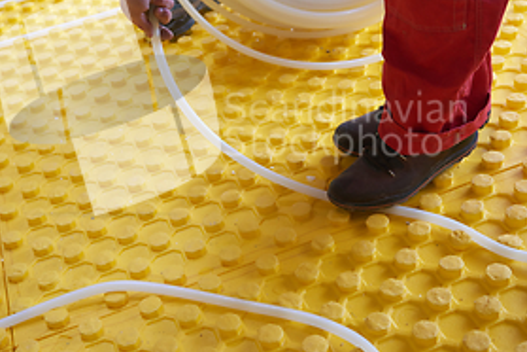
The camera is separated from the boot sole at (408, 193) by 1.41 m.
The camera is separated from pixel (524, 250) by 1.31 m.
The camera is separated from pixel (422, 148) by 1.39 m.
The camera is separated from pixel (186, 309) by 1.32 m.
